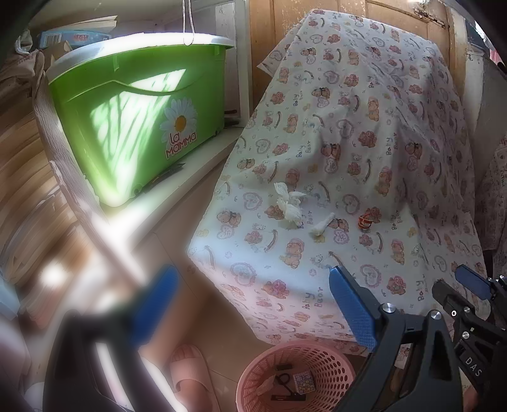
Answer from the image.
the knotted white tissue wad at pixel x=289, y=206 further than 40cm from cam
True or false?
False.

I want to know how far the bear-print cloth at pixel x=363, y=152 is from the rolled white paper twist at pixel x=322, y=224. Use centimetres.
I'd say 15.2cm.

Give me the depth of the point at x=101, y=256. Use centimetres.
Its depth is about 21.9cm.

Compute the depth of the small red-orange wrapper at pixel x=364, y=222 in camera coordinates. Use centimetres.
26.8cm, roughly.

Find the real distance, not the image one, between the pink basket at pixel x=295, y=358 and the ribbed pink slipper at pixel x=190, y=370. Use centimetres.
I'd say 28.6cm.

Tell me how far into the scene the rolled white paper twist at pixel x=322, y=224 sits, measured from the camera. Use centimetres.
27.2cm.

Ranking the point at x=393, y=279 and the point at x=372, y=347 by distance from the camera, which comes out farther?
The point at x=393, y=279 is further away.

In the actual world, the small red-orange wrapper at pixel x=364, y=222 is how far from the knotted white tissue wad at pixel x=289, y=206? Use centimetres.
Roughly 12.6cm.

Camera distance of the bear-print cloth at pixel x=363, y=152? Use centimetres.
Looks like 28.4cm.

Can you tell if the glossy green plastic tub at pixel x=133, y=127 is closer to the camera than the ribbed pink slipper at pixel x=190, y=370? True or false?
True.

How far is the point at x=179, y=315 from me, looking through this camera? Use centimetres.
The depth is 44.0cm.

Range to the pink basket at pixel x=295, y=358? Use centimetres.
Maybe 40.3cm.

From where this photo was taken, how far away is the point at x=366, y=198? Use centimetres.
Around 29.1cm.

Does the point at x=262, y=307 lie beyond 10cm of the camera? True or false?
True.

